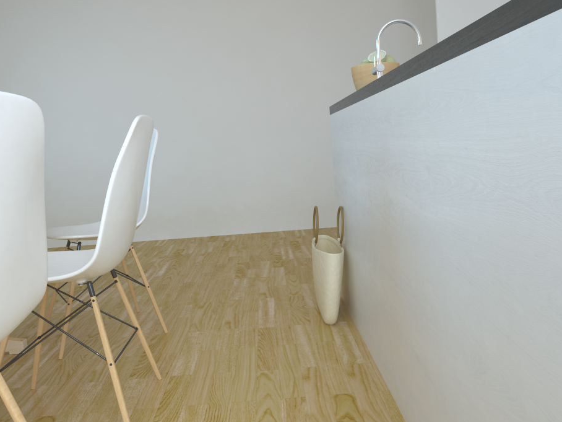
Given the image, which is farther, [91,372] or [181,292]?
[181,292]

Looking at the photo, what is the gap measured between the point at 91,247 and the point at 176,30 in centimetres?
205

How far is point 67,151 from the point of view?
485 centimetres

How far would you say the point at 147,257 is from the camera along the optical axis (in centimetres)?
418

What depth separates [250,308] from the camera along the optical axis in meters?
2.69

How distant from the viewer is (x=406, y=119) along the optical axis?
49.8 inches

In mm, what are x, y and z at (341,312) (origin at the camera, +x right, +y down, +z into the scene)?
(276, 461, 2546)

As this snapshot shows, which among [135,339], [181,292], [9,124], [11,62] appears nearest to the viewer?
[9,124]

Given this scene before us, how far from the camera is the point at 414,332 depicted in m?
1.37

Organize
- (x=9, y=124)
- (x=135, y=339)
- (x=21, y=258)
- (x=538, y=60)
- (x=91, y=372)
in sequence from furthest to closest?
(x=135, y=339), (x=91, y=372), (x=21, y=258), (x=9, y=124), (x=538, y=60)

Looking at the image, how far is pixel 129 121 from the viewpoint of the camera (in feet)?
15.9

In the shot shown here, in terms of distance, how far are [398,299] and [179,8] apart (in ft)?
13.1

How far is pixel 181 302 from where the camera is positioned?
2.88m

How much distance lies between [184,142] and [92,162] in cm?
84

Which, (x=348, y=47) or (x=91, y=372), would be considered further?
(x=348, y=47)

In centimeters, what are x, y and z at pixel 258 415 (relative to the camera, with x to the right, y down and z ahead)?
(-7, 60, 164)

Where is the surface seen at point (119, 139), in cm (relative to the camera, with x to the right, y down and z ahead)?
(-145, -64, 485)

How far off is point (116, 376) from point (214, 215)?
11.3ft

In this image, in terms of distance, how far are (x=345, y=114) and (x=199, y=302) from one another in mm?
1289

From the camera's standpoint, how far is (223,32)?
4.77 m

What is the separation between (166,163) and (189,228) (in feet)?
2.03

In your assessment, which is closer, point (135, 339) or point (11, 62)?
point (135, 339)

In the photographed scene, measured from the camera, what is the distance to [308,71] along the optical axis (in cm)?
483
